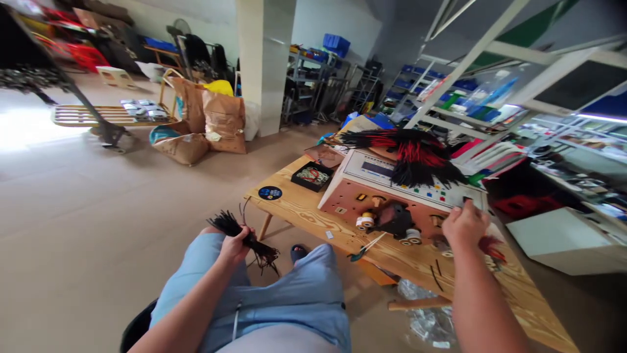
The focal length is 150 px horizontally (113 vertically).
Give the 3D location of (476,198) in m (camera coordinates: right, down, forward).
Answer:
(0.499, 0.075, 0.479)

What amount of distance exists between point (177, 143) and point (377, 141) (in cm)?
200.7

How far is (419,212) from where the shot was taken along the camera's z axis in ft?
1.50

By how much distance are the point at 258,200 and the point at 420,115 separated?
87.1cm

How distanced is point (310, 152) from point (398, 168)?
643 mm

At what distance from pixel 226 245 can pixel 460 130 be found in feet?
3.59

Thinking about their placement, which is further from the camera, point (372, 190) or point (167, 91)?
point (167, 91)

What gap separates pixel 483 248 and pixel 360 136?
87.1cm

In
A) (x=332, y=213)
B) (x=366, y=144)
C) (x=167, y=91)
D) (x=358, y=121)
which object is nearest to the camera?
(x=366, y=144)

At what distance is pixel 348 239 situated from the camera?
0.57 metres

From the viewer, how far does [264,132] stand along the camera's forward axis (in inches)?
96.36

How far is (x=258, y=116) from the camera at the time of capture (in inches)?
84.28

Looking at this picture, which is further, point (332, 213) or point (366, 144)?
point (332, 213)

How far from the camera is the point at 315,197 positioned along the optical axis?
0.70m

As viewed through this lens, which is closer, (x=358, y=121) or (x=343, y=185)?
(x=343, y=185)

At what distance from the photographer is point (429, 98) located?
25.44 inches

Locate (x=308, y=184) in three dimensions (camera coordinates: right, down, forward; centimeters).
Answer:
(-3.9, 3.0, 74.2)

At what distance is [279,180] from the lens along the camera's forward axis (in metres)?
0.72

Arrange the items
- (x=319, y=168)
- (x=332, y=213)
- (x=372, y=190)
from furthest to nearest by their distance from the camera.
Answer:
(x=319, y=168)
(x=332, y=213)
(x=372, y=190)

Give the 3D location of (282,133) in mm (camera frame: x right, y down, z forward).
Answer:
(-606, -1075, 2724)

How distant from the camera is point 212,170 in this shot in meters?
1.61

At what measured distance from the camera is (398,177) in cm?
45.8

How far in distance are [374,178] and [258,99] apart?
85.20 inches
